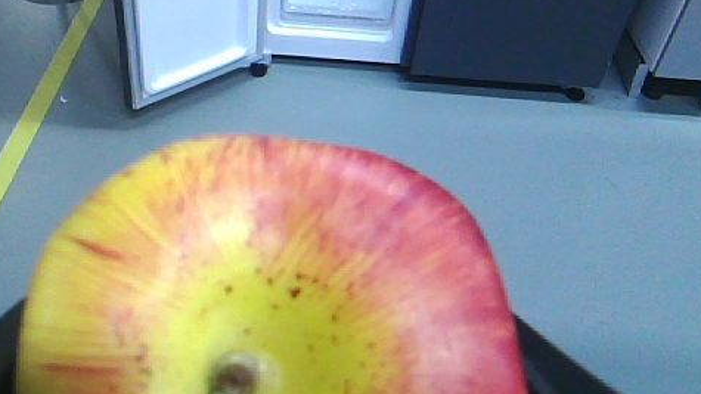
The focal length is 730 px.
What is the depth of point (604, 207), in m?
1.598
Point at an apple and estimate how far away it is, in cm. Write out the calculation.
Location: (270, 337)
Endpoints: (21, 335), (515, 335)
Apparent size = 515 − 21 = 494 px
True size ≈ 6.0 cm
Distance = focal length × true size ÷ apparent size = 730 × 6.0 ÷ 494 = 8.9 cm
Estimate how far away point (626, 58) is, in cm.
195.6
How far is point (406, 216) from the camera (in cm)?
9.4
